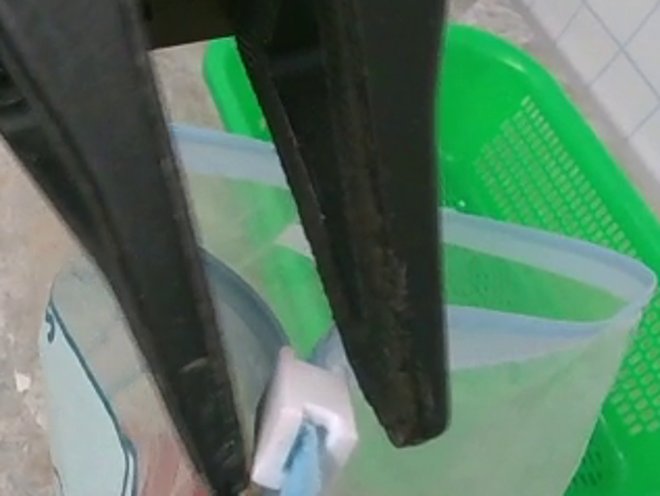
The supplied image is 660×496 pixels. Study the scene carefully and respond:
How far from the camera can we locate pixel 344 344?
108 millimetres

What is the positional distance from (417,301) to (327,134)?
0.034 m

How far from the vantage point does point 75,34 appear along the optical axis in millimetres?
73

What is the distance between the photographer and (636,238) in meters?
0.537

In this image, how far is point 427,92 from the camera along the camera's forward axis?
0.283 feet

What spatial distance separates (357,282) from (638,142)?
2.526 ft

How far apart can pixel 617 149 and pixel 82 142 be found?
0.782m

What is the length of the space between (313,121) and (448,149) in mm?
562

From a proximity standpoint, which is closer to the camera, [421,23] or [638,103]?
[421,23]

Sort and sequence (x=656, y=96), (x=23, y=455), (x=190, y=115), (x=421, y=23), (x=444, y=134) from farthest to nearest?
1. (x=656, y=96)
2. (x=444, y=134)
3. (x=190, y=115)
4. (x=23, y=455)
5. (x=421, y=23)

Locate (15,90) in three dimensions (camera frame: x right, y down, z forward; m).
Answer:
(-0.044, -0.022, 0.111)

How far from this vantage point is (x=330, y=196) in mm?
107

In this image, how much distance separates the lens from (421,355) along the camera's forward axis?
0.301 ft

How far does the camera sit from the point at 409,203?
0.087m

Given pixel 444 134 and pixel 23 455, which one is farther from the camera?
pixel 444 134

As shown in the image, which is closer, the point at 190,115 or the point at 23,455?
the point at 23,455

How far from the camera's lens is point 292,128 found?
0.117m

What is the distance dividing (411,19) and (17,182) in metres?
0.486

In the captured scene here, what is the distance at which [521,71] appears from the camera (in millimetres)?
617

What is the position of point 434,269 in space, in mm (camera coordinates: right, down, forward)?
(11, 2, 89)

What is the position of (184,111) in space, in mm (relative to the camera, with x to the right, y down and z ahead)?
(-111, -104, 613)

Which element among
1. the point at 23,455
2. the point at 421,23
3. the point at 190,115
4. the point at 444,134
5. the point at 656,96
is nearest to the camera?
the point at 421,23
